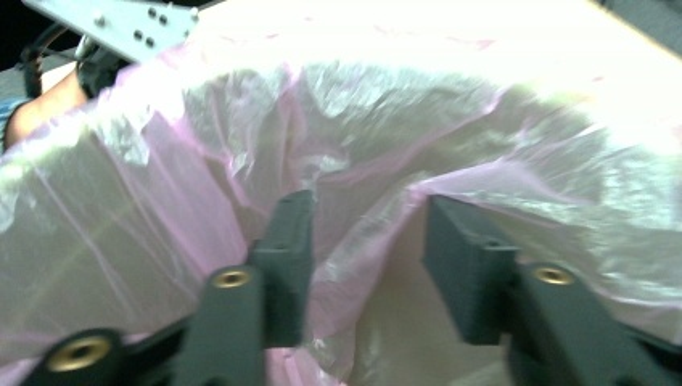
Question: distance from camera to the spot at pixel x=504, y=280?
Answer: about 7 centimetres

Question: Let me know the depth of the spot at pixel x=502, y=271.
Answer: about 7 centimetres

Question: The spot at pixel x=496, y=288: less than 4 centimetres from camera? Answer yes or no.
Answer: no

